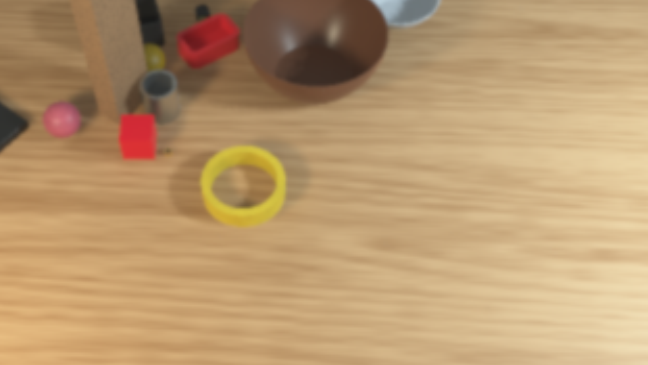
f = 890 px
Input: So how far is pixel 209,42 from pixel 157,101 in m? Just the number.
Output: 0.14
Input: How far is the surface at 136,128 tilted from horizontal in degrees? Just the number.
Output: 0
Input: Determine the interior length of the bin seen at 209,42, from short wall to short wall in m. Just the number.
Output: 0.06
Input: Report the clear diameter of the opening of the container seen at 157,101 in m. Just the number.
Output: 0.04
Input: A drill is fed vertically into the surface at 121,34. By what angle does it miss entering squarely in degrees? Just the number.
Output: 90
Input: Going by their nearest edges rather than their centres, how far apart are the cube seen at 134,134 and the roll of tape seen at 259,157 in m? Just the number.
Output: 0.07
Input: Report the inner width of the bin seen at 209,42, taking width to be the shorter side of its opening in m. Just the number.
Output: 0.03
